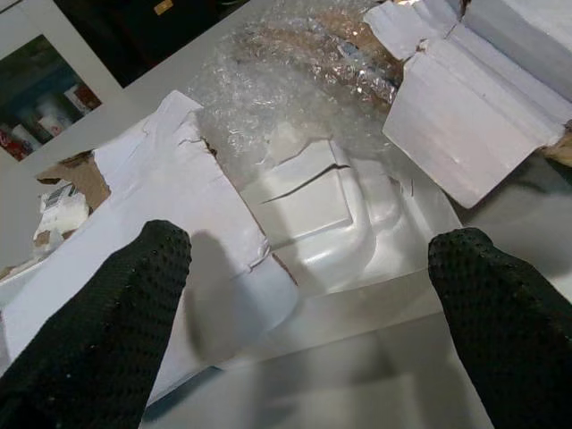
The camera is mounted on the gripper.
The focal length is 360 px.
What is the true 3D distance from pixel x=222, y=117 to the white moulded tray seen at x=314, y=210, in cm? Just the number. Answer: 6.9
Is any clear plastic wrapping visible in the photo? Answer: Yes, there is crumpled clear plastic wrapping near the top of the photo.
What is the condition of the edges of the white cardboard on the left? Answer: Torn and ragged
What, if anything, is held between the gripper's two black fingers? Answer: Nothing
How far off is pixel x=266, y=398 from whoever took this picture, in cm? Just the number. Answer: 14.9
